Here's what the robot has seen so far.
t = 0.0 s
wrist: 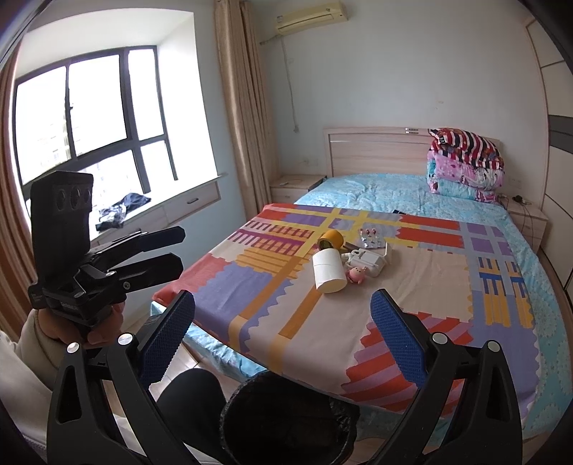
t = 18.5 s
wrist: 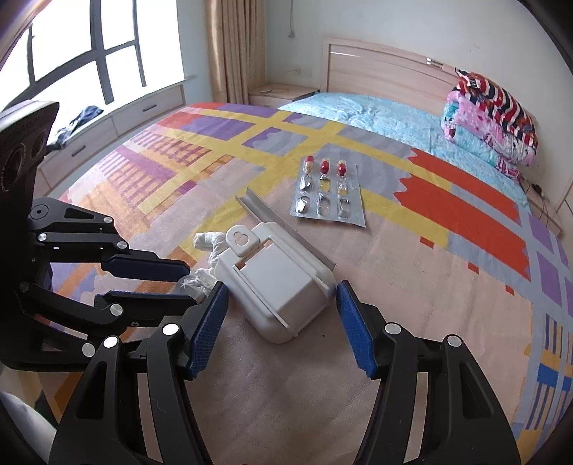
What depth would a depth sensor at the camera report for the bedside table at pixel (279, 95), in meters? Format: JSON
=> {"value_m": 1.491}
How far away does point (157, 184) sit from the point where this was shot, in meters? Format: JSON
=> {"value_m": 0.212}
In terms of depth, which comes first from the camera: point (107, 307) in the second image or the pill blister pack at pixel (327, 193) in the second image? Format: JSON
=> {"value": "point (107, 307) in the second image"}
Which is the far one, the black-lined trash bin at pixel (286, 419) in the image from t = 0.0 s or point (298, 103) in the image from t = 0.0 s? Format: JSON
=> {"value": "point (298, 103) in the image from t = 0.0 s"}
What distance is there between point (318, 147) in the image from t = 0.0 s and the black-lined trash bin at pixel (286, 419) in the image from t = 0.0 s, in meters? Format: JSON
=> {"value_m": 2.277}
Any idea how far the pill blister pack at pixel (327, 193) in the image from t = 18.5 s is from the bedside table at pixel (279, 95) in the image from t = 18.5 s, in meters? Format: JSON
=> {"value_m": 1.684}
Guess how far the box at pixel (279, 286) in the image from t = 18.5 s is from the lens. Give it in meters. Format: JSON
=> {"value_m": 0.109}
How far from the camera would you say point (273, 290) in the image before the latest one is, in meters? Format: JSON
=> {"value_m": 0.419}
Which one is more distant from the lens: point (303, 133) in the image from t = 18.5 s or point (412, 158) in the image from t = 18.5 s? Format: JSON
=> {"value": "point (303, 133) in the image from t = 18.5 s"}
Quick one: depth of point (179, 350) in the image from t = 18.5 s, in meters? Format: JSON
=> {"value_m": 0.065}
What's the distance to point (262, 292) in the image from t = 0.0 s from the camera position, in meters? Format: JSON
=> {"value_m": 0.419}
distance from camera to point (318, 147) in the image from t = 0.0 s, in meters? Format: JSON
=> {"value_m": 2.183}
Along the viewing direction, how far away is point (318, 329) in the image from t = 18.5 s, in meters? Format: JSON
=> {"value_m": 0.117}
